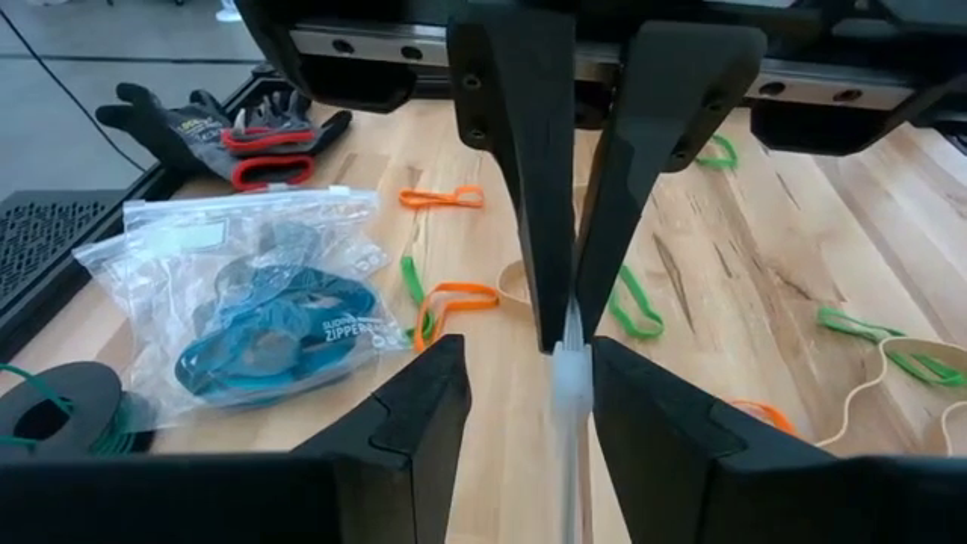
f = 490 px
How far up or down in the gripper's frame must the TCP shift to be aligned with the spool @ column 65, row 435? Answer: The gripper should go 0.096 m down.
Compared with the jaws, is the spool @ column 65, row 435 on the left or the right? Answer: left
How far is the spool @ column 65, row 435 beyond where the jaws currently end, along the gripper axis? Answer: About 0.095 m along the axis.
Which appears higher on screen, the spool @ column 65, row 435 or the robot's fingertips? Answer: In the photo, the robot's fingertips appear higher than the spool @ column 65, row 435.
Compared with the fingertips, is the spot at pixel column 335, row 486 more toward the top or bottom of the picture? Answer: The spot at pixel column 335, row 486 is closer to the bottom edge than the fingertips.
